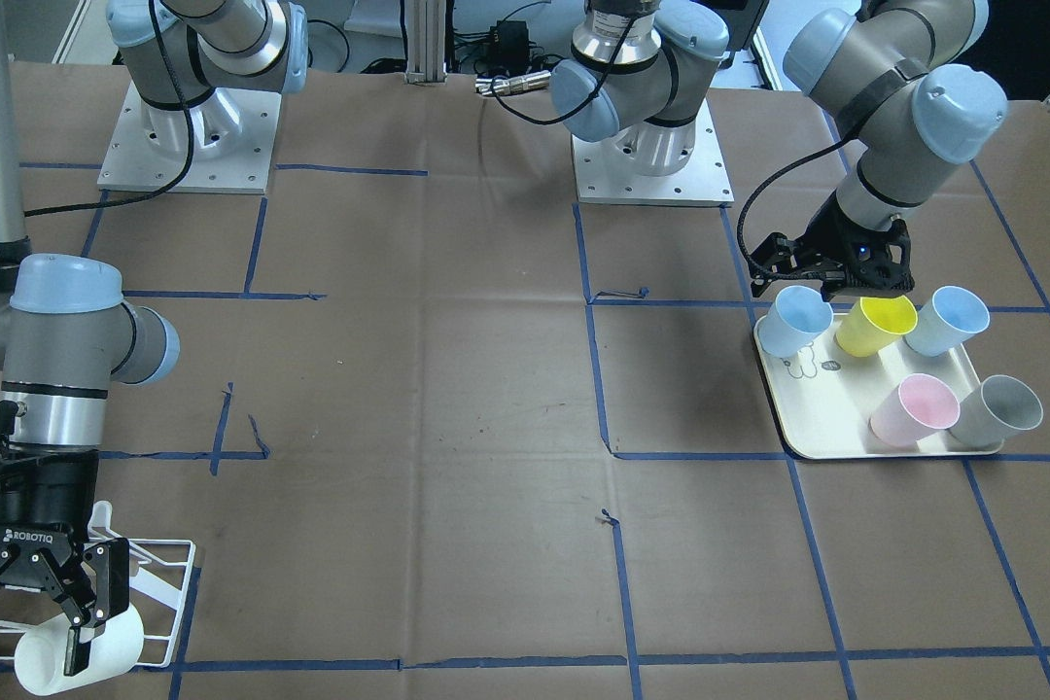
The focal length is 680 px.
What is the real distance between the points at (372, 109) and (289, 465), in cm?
64.6
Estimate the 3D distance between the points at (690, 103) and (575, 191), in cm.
21.1
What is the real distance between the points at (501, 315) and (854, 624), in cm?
57.0
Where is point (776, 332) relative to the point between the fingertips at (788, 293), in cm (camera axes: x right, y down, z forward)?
0.3, 4.8, 4.2
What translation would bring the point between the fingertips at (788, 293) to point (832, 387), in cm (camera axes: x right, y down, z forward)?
9.2, 12.3, 6.9
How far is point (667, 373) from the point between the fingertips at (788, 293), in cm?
18.5
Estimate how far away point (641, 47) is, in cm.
85.9
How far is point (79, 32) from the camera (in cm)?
225.0
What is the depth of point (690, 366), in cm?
94.0
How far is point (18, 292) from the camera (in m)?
0.53
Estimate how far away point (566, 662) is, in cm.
74.2
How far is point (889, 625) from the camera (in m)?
0.78
